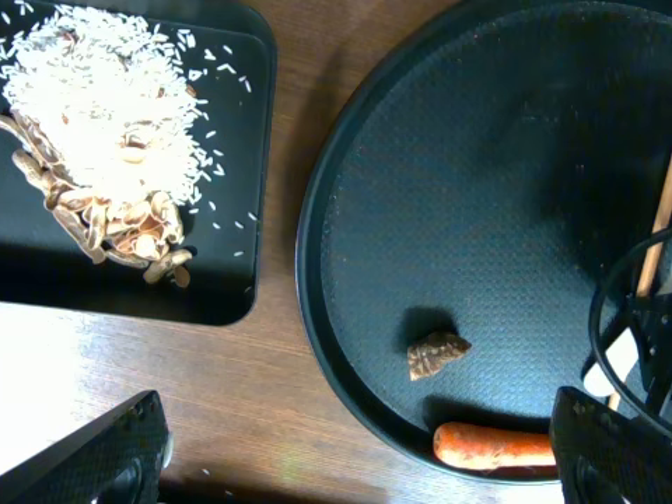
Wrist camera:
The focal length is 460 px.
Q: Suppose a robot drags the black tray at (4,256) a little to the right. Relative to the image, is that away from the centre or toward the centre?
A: Toward the centre.
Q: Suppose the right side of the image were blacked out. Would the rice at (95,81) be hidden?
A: No.
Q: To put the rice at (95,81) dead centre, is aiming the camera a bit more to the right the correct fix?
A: No.
